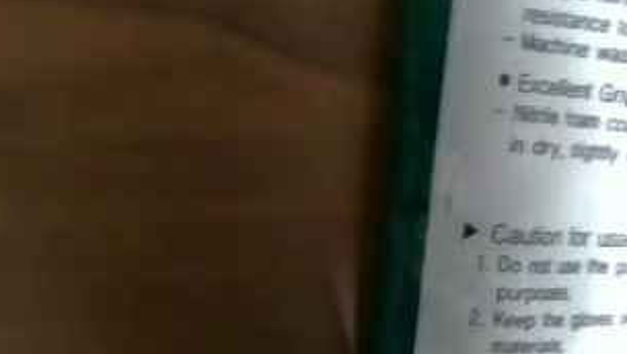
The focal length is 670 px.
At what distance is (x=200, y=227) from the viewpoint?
88 mm

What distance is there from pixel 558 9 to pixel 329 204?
3.7 cm

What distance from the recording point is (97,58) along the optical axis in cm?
8.3

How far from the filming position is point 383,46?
0.293 feet

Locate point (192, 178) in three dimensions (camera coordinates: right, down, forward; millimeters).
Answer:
(-16, 0, 87)

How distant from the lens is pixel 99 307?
0.284 ft

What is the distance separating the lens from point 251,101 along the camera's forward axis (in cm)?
8.7

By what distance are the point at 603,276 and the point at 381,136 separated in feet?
0.116

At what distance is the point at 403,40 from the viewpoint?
0.086m

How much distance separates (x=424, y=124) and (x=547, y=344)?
0.035 m

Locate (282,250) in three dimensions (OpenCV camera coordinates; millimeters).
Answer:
(-4, 10, 90)

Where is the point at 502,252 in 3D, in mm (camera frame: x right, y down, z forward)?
(24, 10, 86)

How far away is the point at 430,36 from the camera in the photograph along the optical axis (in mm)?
82

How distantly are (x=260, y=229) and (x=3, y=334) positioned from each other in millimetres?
36

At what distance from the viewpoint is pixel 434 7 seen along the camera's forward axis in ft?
0.267

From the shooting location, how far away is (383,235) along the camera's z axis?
88mm

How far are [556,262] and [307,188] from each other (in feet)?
0.112
